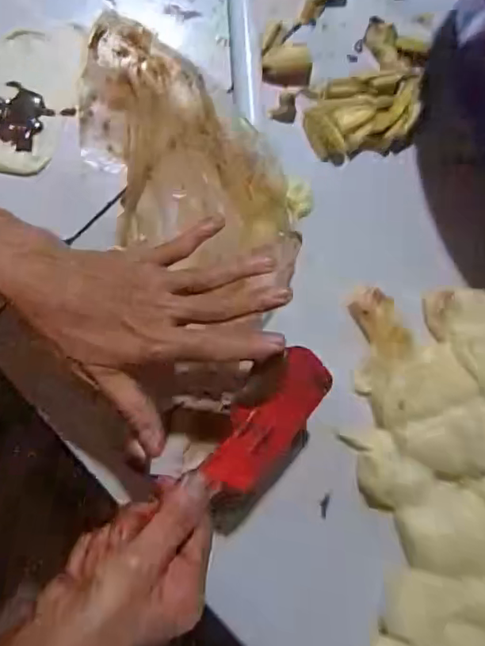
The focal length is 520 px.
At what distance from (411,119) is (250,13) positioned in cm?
18.4

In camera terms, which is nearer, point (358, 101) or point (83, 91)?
point (83, 91)

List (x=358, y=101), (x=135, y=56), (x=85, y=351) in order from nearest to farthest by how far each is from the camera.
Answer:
1. (x=85, y=351)
2. (x=135, y=56)
3. (x=358, y=101)

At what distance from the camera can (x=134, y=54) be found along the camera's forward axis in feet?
1.283

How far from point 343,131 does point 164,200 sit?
6.86 inches

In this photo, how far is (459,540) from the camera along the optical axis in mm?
474

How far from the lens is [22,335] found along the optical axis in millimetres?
326

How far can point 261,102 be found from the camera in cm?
45.4

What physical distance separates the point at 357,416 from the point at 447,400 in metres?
0.067

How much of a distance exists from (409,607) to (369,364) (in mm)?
162

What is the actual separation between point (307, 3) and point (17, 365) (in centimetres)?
41.6

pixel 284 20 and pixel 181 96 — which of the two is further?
pixel 284 20

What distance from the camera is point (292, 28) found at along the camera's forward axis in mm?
458

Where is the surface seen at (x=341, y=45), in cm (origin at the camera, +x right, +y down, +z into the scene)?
(9.6, -26.4, 45.6)

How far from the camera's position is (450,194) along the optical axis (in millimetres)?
522

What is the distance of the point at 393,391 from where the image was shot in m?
0.459

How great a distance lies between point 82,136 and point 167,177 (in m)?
0.086

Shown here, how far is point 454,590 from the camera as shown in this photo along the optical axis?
47.4cm

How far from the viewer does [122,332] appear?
0.342 metres

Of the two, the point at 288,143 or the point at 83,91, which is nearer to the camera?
the point at 83,91

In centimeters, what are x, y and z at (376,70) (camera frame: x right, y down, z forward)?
(12.5, -23.6, 45.7)

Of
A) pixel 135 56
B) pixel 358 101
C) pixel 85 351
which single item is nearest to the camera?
pixel 85 351

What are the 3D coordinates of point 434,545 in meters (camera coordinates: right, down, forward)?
(0.133, 0.146, 0.472)
